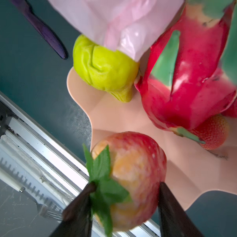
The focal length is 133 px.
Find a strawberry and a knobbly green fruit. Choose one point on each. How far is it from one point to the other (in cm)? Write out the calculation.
Strawberry: at (134, 174), depth ≈ 7.7 cm
Knobbly green fruit: at (104, 69), depth ≈ 11.7 cm
Difference across the image ≈ 7.3 cm
Depth difference = 11.7 - 7.7 = 4.0 cm
Total distance = sqrt(difference across the image^2 + depth difference^2) = sqrt(7.3^2 + 4.0^2) = 8.3 cm
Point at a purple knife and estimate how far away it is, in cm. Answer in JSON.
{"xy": [40, 26], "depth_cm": 22.7}
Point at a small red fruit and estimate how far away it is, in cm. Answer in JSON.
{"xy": [212, 131], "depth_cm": 14.8}
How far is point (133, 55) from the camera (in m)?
0.07
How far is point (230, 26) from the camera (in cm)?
9.7
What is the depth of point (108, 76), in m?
0.12
